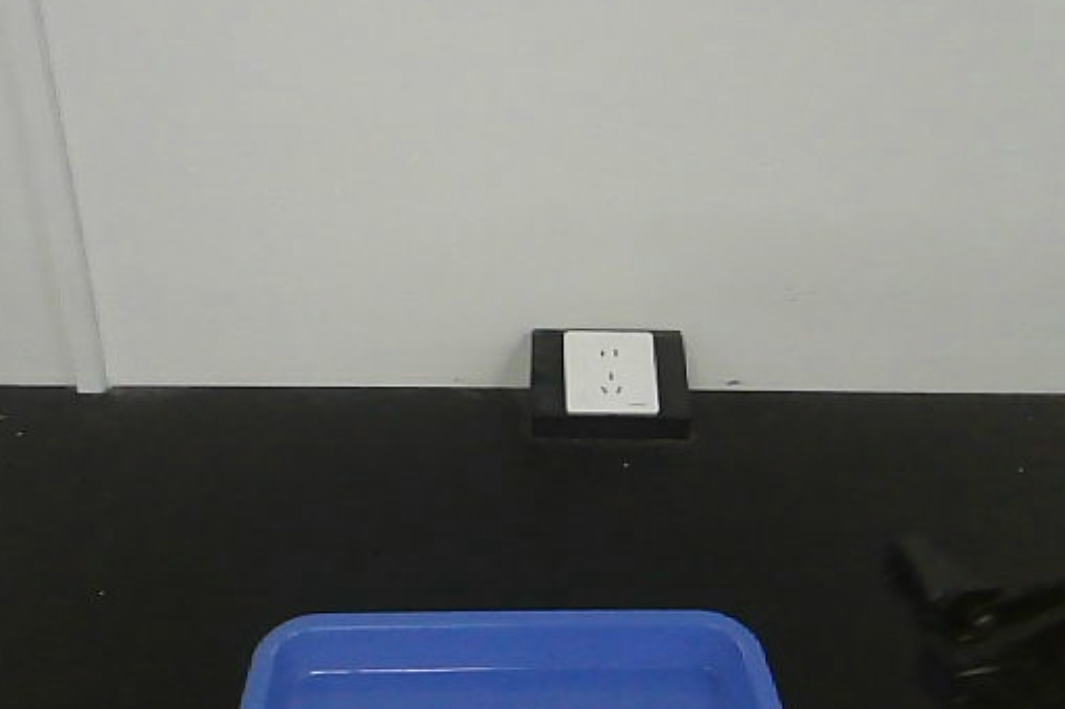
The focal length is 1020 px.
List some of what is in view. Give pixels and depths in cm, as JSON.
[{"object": "black socket mounting box", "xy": [550, 418], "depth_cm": 94.1}]
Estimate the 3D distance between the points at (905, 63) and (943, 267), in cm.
20.5
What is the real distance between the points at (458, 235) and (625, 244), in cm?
15.7
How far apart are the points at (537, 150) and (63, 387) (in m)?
0.537
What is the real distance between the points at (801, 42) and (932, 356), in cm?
35.2
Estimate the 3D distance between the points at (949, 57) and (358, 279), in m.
0.568
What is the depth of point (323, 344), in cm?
101.1
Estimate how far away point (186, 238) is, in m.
0.963
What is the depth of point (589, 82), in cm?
90.0
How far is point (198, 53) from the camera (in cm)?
89.3
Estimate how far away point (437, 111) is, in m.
0.913
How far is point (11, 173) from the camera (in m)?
0.949
